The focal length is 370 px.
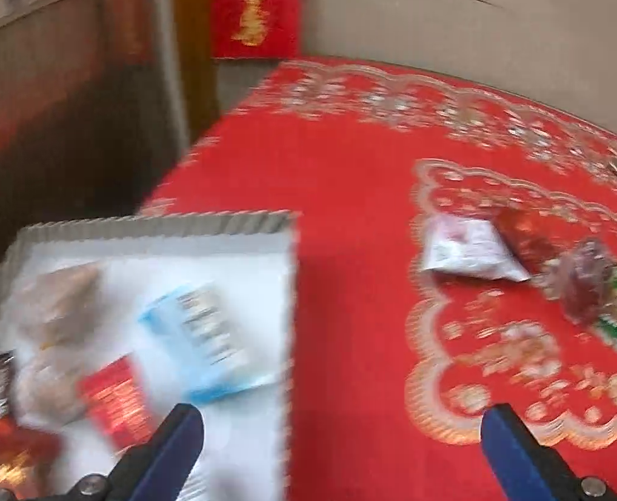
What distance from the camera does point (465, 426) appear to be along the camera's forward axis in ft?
0.57

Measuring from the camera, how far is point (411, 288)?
0.24 m

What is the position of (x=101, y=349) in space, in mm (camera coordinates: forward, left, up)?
(201, 131, -57)

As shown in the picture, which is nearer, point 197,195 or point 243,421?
point 243,421

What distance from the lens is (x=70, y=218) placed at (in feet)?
1.46

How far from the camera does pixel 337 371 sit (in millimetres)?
199

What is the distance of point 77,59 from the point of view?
1.245ft

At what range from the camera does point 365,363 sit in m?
0.20

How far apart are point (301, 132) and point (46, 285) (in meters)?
0.28

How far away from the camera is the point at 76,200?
1.475 feet

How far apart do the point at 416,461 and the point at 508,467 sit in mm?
100

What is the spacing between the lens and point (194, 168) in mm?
336

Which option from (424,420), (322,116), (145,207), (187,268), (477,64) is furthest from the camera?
(477,64)

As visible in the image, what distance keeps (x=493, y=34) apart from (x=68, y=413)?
2.337 ft

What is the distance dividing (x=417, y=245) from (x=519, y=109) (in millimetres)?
407

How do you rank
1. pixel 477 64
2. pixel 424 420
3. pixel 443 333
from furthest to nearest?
1. pixel 477 64
2. pixel 443 333
3. pixel 424 420

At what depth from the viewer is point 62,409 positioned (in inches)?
6.08

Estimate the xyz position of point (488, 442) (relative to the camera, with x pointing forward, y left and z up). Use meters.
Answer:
(0.091, -0.054, -0.057)

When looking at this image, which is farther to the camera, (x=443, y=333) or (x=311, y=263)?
(x=311, y=263)

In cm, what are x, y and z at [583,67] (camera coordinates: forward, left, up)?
(46.6, -46.8, 35.0)

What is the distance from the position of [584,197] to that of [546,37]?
0.34 m

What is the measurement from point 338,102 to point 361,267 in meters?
0.28
